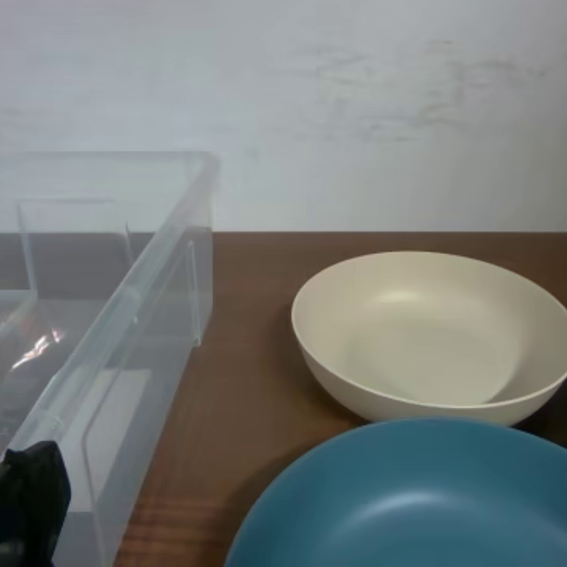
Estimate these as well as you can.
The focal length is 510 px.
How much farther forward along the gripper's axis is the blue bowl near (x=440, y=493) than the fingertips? 13.3 centimeters
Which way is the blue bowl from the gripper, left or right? right
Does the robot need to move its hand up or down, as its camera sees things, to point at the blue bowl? down
